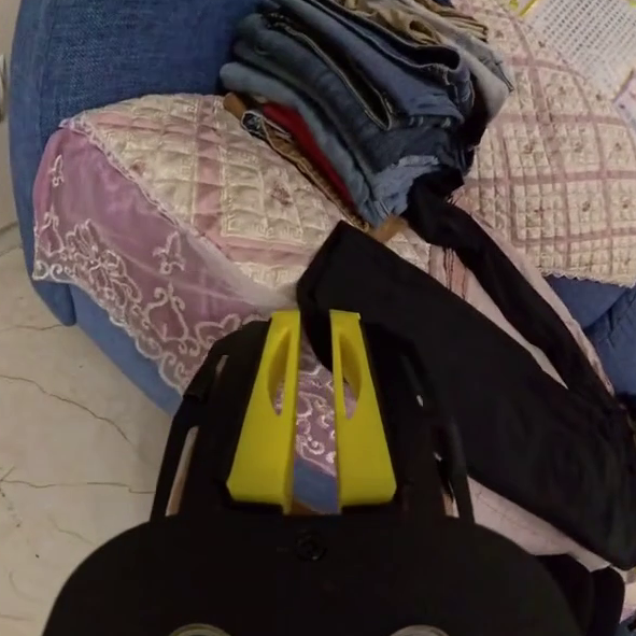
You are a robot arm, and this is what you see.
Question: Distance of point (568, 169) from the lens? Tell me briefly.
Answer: The distance between the lens and point (568, 169) is 73.6 centimetres.

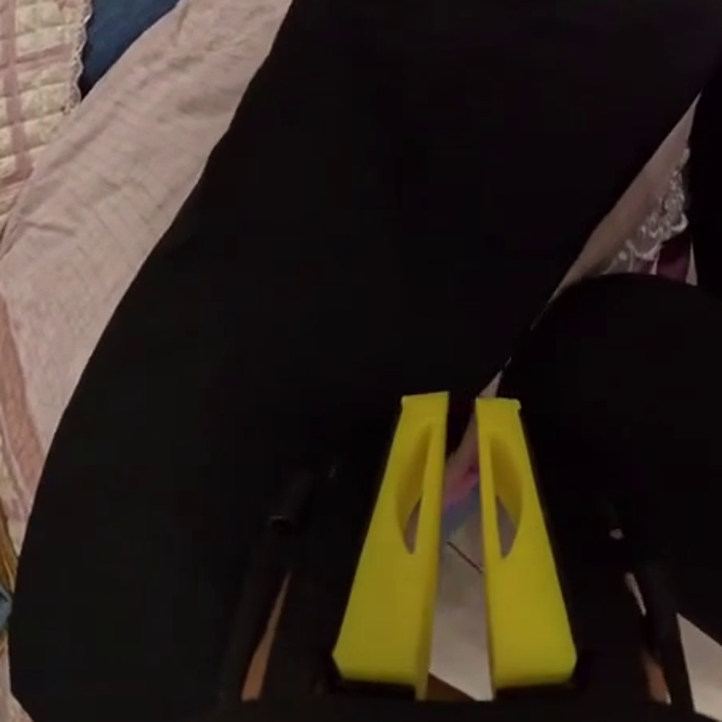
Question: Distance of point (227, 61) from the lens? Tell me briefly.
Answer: The distance between the lens and point (227, 61) is 56.3 centimetres.

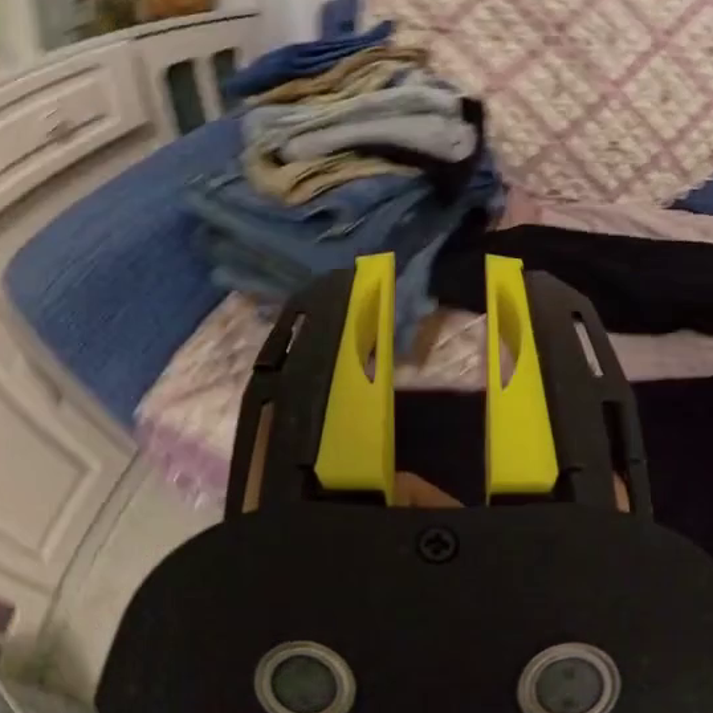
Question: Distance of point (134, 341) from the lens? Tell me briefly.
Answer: The distance between the lens and point (134, 341) is 65.7 centimetres.

